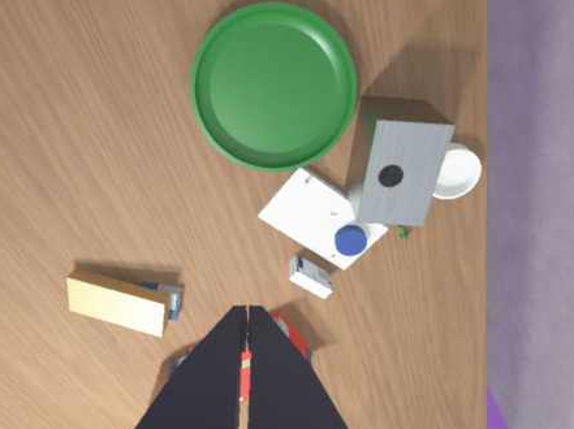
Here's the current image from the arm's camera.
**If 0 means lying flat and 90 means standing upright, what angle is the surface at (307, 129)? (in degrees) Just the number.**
0

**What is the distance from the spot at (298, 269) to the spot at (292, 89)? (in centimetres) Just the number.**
19.4

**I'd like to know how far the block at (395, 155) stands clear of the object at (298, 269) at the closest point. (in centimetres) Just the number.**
10.3

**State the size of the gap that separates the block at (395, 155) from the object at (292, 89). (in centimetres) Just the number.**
0.7

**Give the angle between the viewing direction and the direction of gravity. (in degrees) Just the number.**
32

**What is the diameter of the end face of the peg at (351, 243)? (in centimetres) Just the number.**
3.5

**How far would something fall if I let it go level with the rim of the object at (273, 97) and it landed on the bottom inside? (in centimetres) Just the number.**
1.1

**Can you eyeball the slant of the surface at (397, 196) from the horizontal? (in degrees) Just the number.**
0

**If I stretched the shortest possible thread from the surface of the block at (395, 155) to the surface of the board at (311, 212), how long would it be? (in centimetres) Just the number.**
0.8

